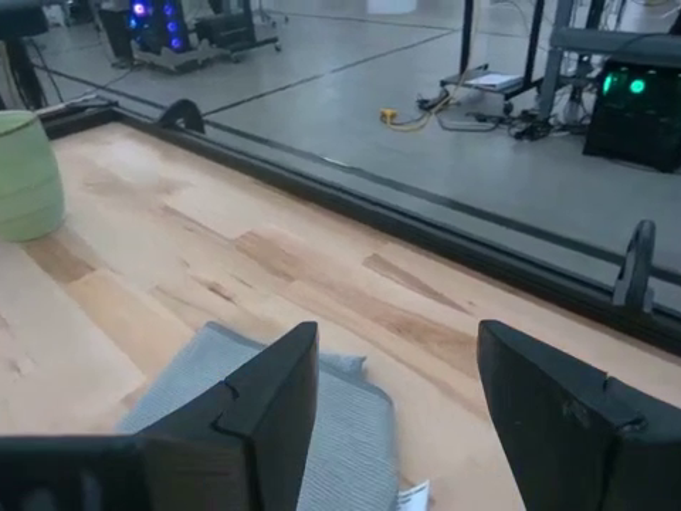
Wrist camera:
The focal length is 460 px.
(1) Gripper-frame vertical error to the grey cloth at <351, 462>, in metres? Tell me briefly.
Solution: Go 0.122 m down.
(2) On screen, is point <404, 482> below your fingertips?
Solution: Yes.
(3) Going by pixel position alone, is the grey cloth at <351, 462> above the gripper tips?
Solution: No.
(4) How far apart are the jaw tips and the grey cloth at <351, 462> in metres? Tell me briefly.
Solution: About 0.149 m.
